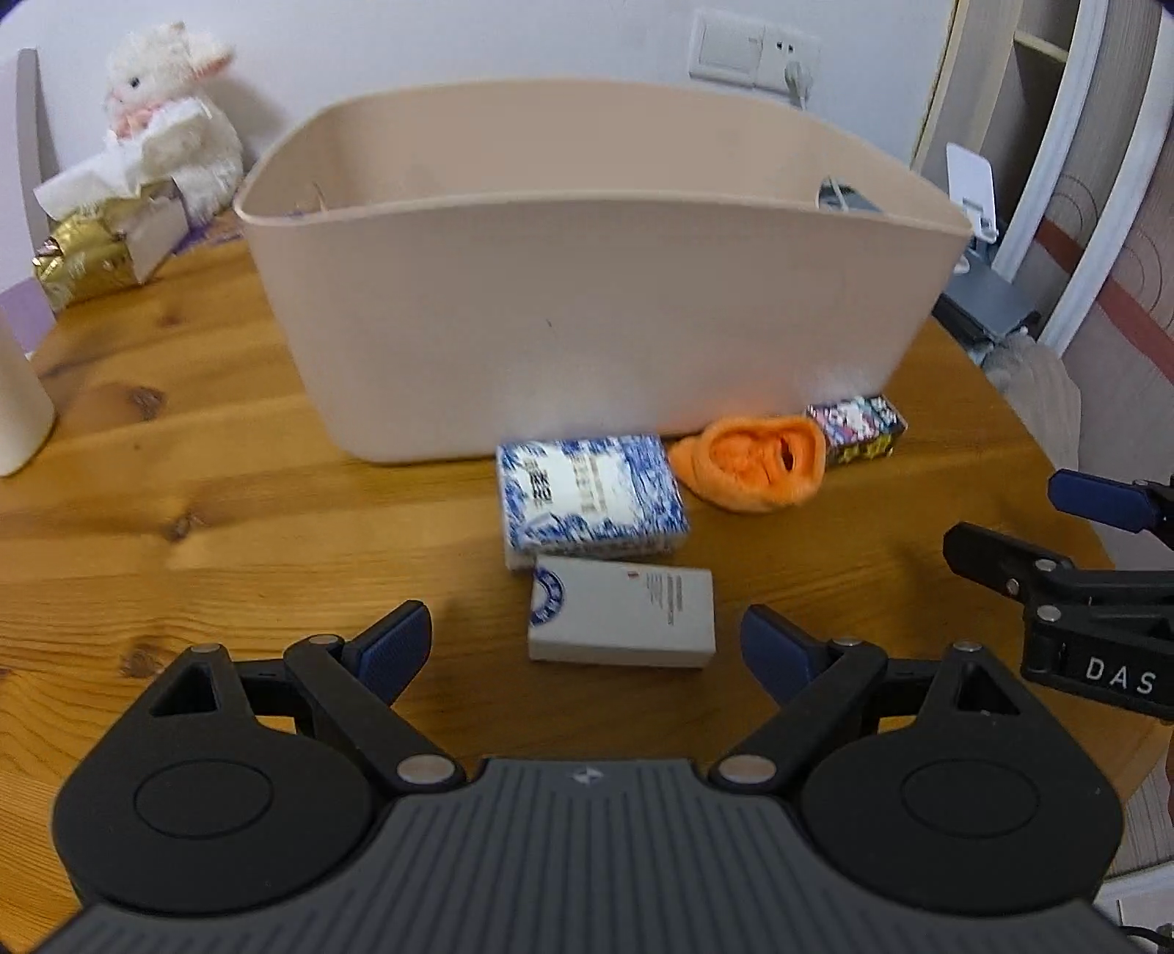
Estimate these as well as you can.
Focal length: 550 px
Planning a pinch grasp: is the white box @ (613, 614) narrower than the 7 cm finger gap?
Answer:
yes
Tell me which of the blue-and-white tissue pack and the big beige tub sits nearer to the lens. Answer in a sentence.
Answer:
The big beige tub is in front.
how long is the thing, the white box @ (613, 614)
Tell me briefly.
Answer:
around 5.9 cm
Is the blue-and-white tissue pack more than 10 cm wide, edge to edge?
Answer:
no
